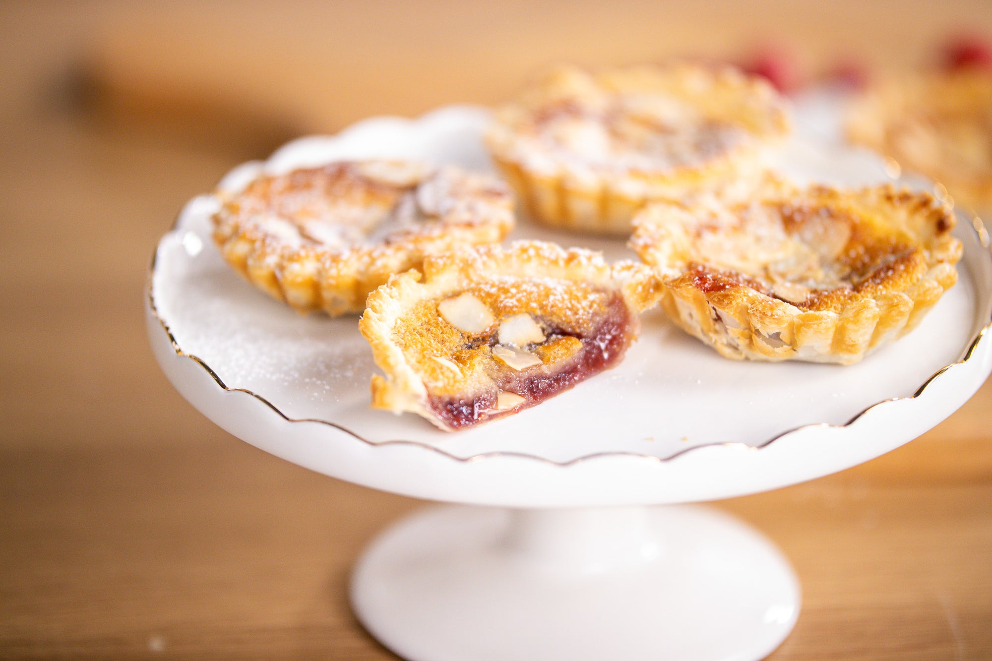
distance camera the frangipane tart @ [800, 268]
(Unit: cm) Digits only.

36.1

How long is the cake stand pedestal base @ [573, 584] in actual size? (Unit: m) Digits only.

0.126

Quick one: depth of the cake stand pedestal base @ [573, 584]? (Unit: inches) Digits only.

15.8

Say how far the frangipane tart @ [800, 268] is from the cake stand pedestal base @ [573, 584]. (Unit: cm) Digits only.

11.1

